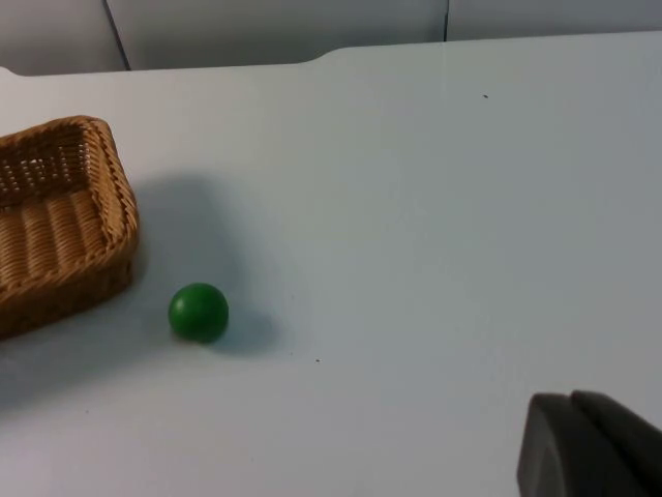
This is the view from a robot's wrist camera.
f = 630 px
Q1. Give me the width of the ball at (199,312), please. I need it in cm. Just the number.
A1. 4.4

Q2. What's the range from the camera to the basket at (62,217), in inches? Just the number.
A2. 22.5

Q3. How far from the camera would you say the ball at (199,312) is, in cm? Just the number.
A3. 45.6

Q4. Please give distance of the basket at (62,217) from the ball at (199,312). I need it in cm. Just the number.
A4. 20.2

